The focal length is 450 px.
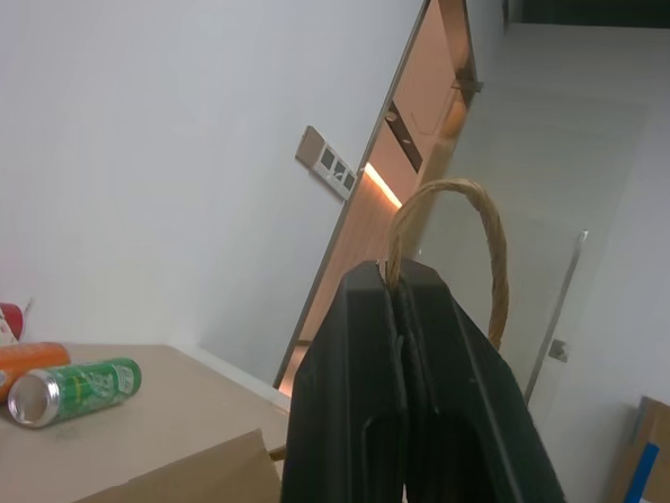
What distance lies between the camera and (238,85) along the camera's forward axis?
0.874 m

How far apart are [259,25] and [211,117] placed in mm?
211

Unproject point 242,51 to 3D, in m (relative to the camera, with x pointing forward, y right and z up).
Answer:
(0.856, -0.176, 0.382)

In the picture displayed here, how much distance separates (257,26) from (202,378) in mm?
672

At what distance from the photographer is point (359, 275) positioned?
83 mm

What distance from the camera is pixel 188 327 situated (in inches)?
38.14

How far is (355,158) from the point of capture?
57.41 inches

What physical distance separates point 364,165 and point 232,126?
718 mm

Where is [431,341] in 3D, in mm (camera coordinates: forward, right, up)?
(64, 14, -13)

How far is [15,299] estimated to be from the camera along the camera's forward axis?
24.43 inches

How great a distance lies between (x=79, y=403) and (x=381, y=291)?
0.509 meters

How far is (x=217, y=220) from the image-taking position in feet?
3.108

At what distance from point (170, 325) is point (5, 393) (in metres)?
0.461

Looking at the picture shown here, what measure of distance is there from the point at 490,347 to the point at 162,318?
90.7cm

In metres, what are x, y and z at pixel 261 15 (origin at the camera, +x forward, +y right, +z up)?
(0.867, -0.141, 0.458)

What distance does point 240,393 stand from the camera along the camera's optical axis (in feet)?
2.622

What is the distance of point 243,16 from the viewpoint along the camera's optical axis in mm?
832

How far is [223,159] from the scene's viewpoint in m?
0.904
